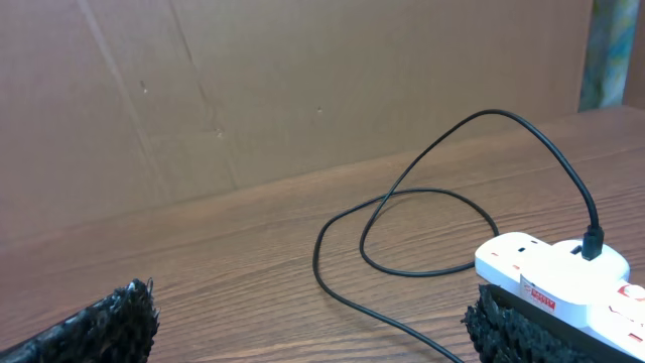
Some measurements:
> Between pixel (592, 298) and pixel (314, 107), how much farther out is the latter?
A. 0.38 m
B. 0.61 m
A
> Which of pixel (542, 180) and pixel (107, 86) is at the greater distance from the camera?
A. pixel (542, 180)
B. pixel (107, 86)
B
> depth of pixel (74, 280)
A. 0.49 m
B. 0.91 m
A
